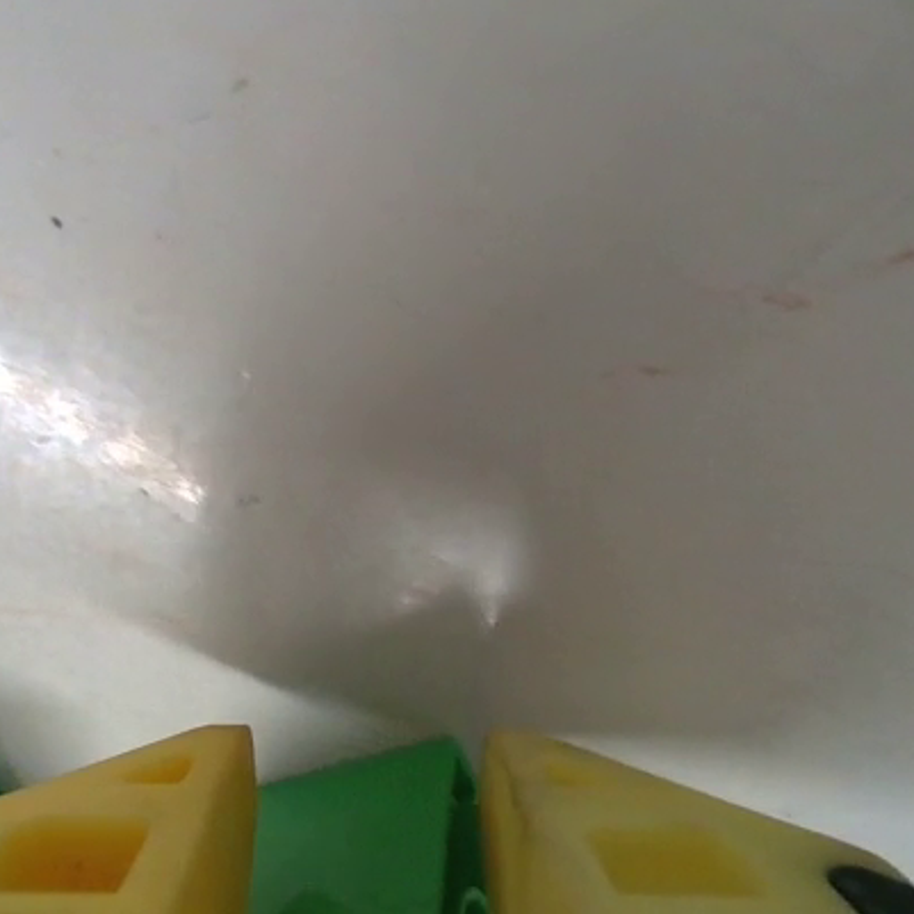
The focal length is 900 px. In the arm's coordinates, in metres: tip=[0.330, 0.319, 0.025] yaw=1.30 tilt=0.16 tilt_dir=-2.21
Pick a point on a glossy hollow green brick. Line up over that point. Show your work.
Glossy hollow green brick: pixel (370, 906)
Spot straight below the gripper: (371, 769)
Gap right in the image: about 0.002 m
Gap up in the image: about -0.005 m
Image right, in the arm's axes = (cos(yaw), sin(yaw)) = (cos(1.30), sin(1.30)) = (0.267, 0.964)
Image up, in the arm's axes = (-sin(yaw), cos(yaw)) = (-0.964, 0.267)
Move = gap right * image right + gap up * image up = 0.002 * (0.267, 0.964) + (-0.005) * (-0.964, 0.267) = (0.005, 0.001) m
Target = tip + move = (0.330, 0.319) + (0.005, 0.001) = (0.335, 0.320) m
Length of the move = sqrt(0.005^2 + 0.001^2) = 0.005 m
Already lined up (within 0.02 m)? 0.005 < 0.02, so yes
